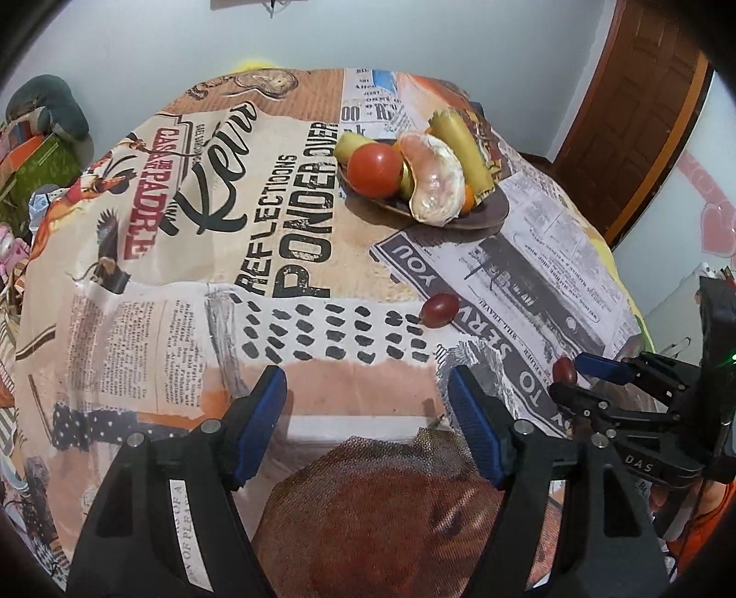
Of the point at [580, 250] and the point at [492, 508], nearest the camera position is the point at [492, 508].
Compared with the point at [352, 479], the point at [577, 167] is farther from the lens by one hundred forty centimetres.
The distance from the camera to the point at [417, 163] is twenty-three centimetres.
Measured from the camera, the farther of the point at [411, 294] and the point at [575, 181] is the point at [575, 181].
